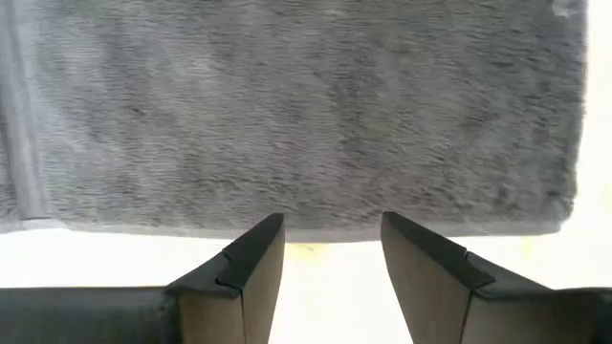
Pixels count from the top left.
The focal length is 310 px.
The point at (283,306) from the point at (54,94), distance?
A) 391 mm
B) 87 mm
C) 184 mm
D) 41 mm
C
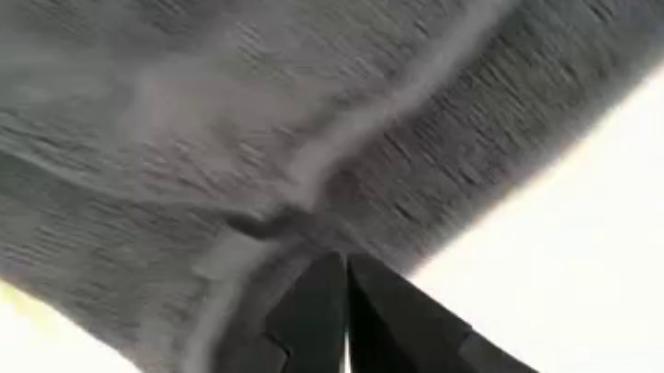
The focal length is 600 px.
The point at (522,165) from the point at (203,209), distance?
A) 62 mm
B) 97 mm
B
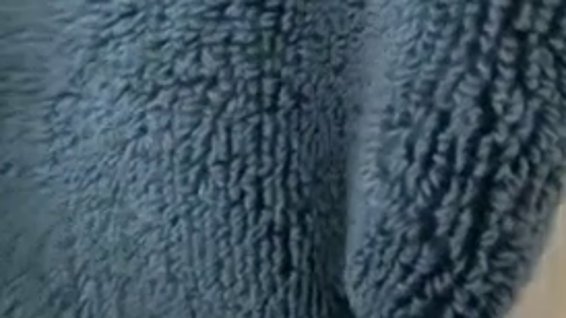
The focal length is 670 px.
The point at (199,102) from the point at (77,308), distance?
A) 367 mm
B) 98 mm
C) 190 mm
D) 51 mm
D
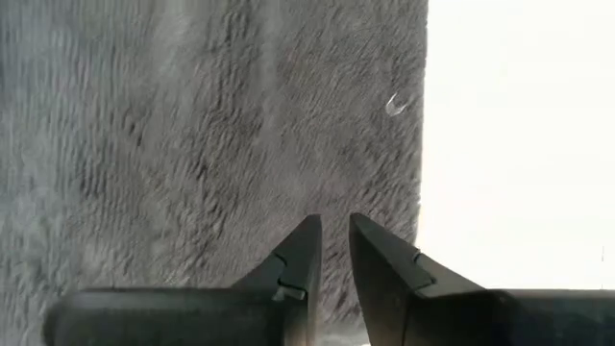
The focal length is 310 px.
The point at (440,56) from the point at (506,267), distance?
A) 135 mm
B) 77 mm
A
